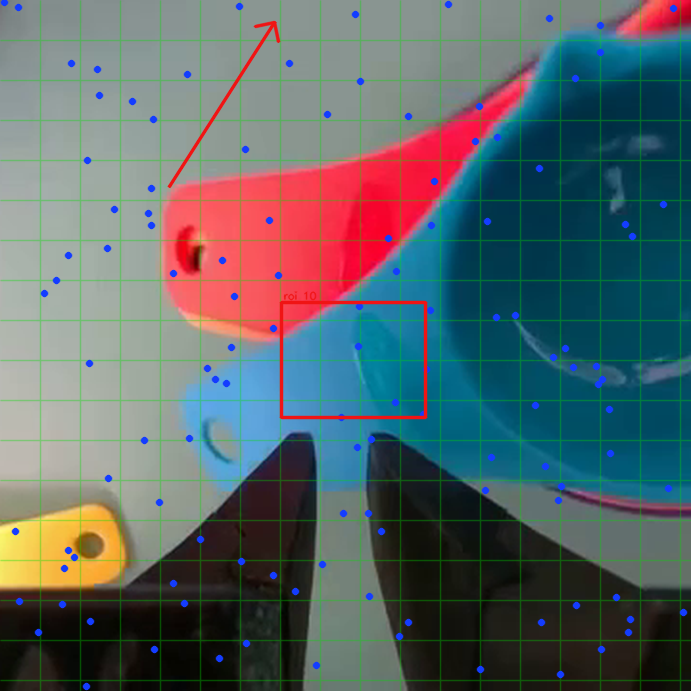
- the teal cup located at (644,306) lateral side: Right
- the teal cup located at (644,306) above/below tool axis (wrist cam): Up by 2.3 centimetres
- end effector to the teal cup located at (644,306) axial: 1.7 centimetres
